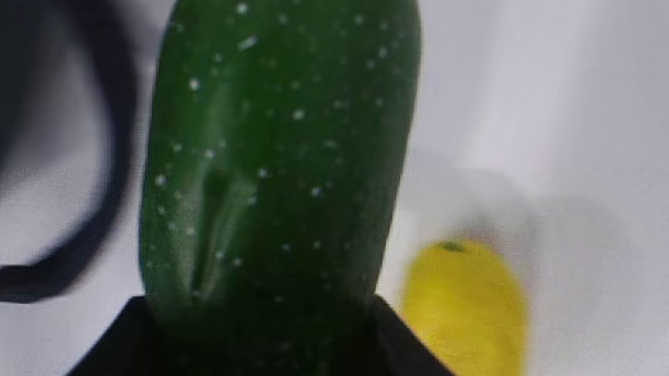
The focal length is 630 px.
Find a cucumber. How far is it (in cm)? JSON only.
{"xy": [275, 152], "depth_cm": 9.0}
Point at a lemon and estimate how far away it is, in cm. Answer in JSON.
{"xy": [466, 314], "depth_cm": 20.8}
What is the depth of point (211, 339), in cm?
9.8
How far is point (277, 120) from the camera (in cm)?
8.9
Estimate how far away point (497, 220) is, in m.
0.236
